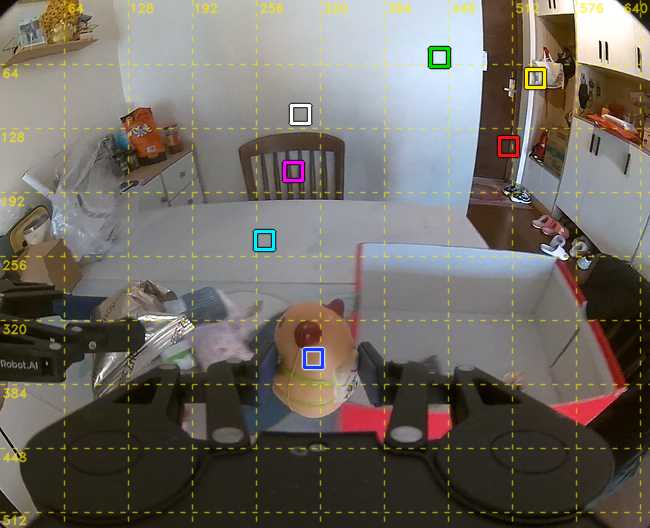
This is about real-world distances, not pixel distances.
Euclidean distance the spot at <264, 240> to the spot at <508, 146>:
3.026 m.
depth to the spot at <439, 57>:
0.898 m.
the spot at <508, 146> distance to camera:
2.432 m.
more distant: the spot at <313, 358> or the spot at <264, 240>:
The spot at <264, 240>.
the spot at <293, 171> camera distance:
1.295 m.
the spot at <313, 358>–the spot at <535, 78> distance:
3.162 m.
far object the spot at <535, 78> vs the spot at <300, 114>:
The spot at <535, 78>.
